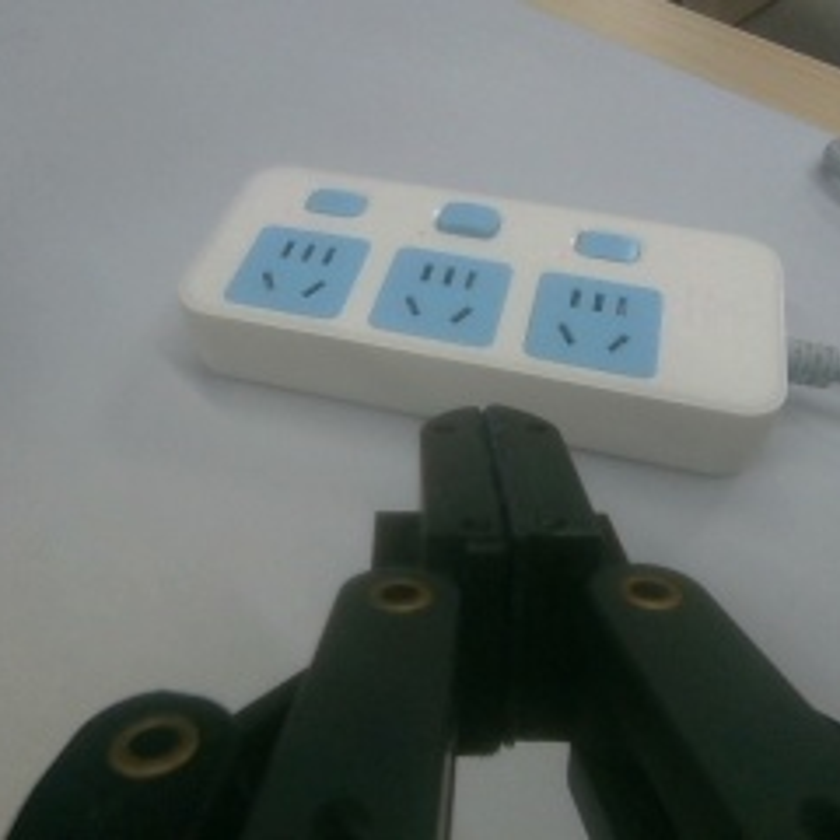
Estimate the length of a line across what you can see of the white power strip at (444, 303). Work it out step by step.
Physical span ≈ 16.4 cm
Edge pixels: (199, 259), (784, 366)
Span in pixels = √((784 - 199)² + (366 - 259)²) = 595 px
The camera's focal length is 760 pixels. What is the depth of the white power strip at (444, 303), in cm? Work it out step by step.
Distance from the camera = focal length · physical span / span in pixels = 760 · 16.4 / 595 = 20.9 cm
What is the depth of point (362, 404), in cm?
22.5
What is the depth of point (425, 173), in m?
0.297
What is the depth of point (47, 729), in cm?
17.0
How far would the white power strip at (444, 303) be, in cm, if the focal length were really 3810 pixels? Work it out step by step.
Distance from the camera = focal length · physical span / span in pixels = 3810 · 16.4 / 595 = 105.0 cm
